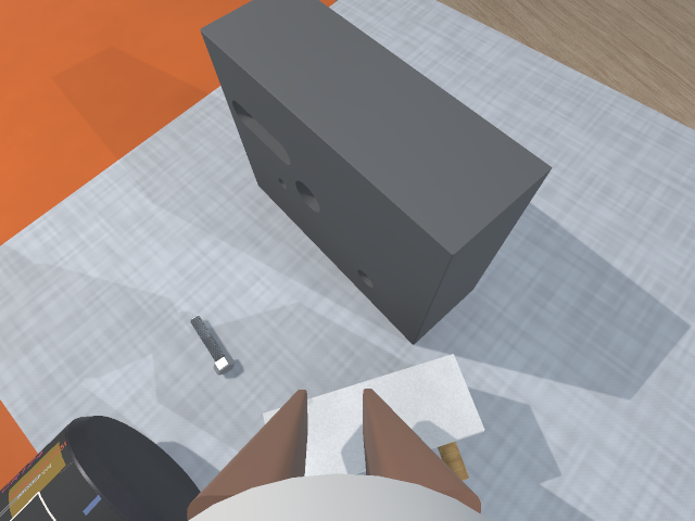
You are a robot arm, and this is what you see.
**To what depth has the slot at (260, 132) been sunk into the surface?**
about 0.6cm

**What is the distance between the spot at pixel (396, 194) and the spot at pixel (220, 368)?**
about 13.8cm

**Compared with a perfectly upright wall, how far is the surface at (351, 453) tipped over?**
about 90 deg

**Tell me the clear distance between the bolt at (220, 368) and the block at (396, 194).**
about 7.8cm

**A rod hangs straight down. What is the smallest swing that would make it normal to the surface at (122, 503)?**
about 47 deg

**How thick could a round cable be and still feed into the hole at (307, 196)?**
about 1.9cm

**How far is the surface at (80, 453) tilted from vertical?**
about 42 deg

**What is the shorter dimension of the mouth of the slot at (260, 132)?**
about 1.4cm

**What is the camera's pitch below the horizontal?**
about 64 deg

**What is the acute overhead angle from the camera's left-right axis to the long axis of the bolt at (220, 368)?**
about 53 deg

